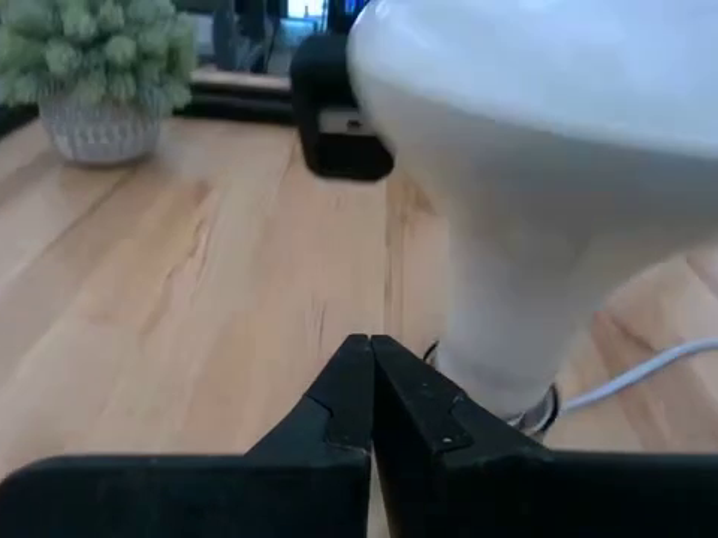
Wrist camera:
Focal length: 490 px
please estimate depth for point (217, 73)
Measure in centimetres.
60.3 cm
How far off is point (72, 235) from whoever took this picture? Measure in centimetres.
32.3 cm
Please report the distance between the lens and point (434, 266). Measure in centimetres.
33.8 cm
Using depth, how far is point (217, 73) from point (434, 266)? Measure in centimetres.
42.8 cm
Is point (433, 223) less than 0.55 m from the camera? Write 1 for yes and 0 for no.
1
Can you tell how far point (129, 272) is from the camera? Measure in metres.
0.296 m
